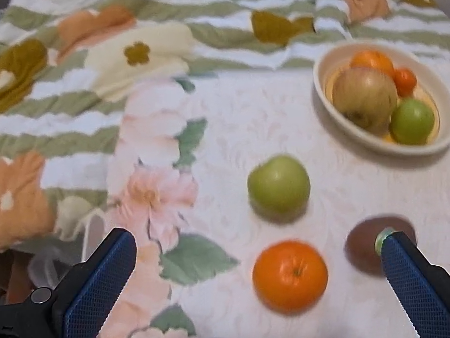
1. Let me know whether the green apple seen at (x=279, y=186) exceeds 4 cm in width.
yes
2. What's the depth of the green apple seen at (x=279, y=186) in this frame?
Along the camera's viewing axis, the green apple seen at (x=279, y=186) is 25.0 cm out.
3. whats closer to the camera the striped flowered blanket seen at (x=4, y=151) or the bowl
In the depth comparison of the striped flowered blanket and the bowl, the closer one is the bowl.
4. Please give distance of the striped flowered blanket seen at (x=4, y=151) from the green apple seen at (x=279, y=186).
The striped flowered blanket seen at (x=4, y=151) and the green apple seen at (x=279, y=186) are 67.3 cm apart.
